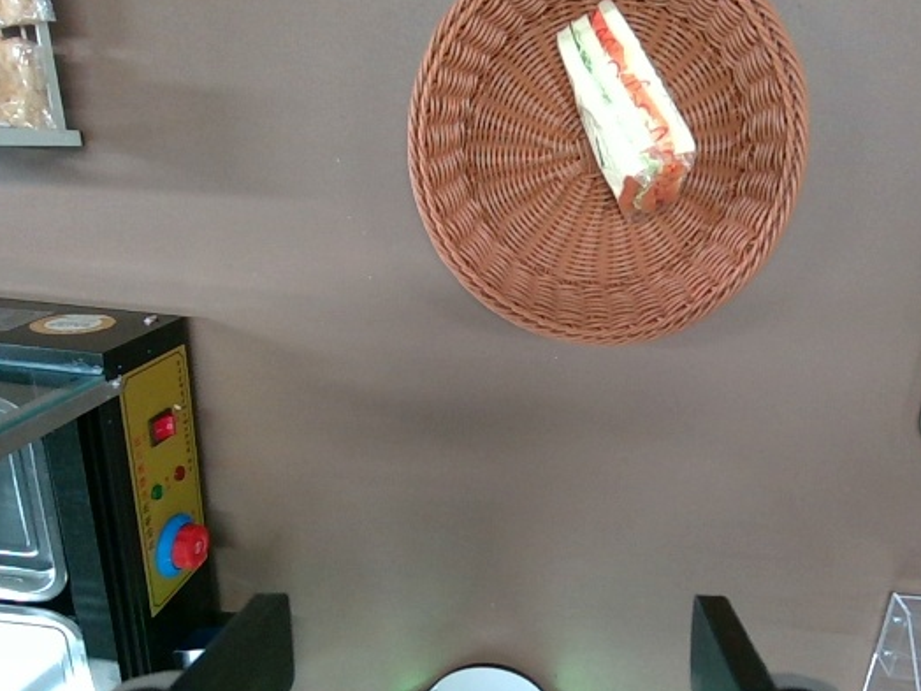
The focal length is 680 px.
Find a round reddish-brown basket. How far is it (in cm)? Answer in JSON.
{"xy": [493, 187], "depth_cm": 55.6}
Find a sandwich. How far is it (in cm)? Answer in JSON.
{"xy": [626, 108], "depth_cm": 44.5}
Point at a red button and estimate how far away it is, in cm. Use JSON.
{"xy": [164, 428], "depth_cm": 59.5}
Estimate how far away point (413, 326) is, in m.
0.613
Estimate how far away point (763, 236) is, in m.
0.517
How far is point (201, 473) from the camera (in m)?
0.677
